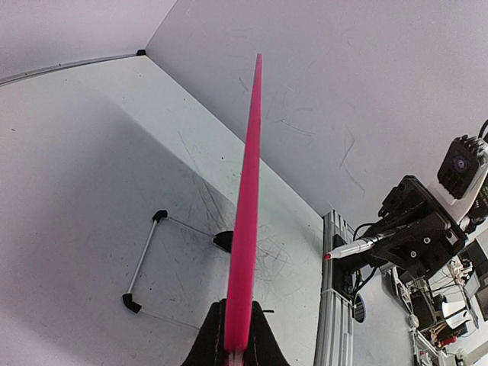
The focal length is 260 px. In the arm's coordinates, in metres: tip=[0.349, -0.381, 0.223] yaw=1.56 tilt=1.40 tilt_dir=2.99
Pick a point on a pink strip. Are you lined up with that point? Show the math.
Pink strip: pixel (242, 259)
Spot straight below the gripper: (109, 360)
Error right in the image ≈ -0.022 m, ignoring height (the point only appears right of the landing spot because of the viewpoint)
Error up in the image ≈ -0.001 m
Image right, in the arm's axes = (cos(yaw), sin(yaw)) = (cos(1.56), sin(1.56)) = (0.011, 1.000)
Image up, in the arm's axes = (-sin(yaw), cos(yaw)) = (-1.000, 0.011)
Move = error right * image right + error up * image up = -0.022 * (0.011, 1.000) + (-0.001) * (-1.000, 0.011) = (0.001, -0.022) m
New position = tip + move = (0.349, -0.381) + (0.001, -0.022) = (0.350, -0.403) m
Distance to move = sqrt(0.001^2 + (-0.022)^2) = 0.022 m
Lined up (within 0.02 m)? 0.022 >= 0.02, so no
